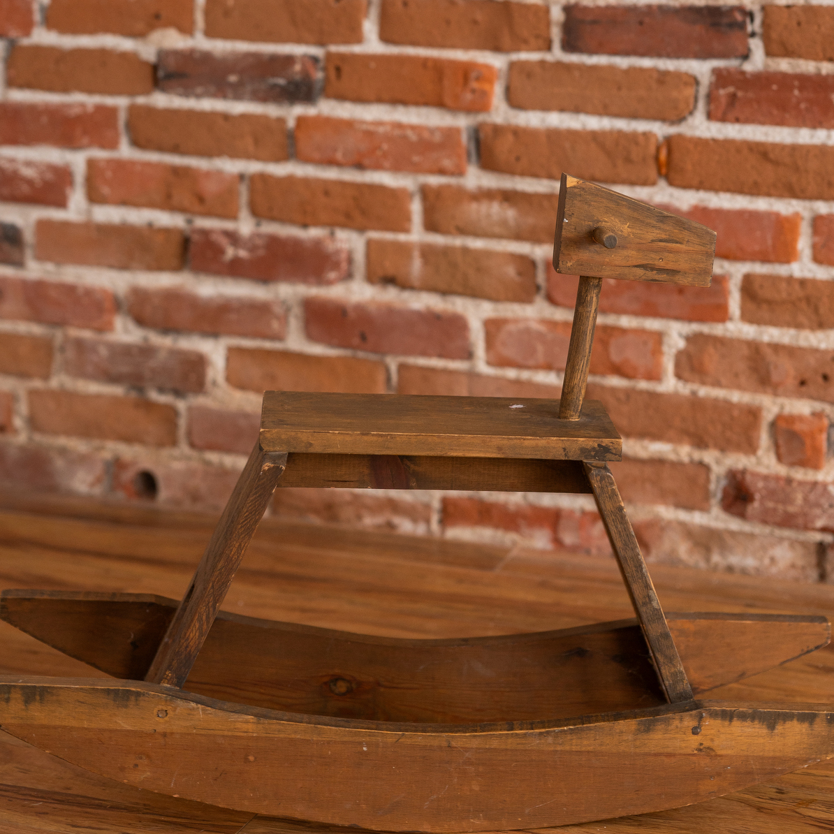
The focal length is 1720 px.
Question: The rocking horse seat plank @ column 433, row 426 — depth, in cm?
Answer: 150.4 cm

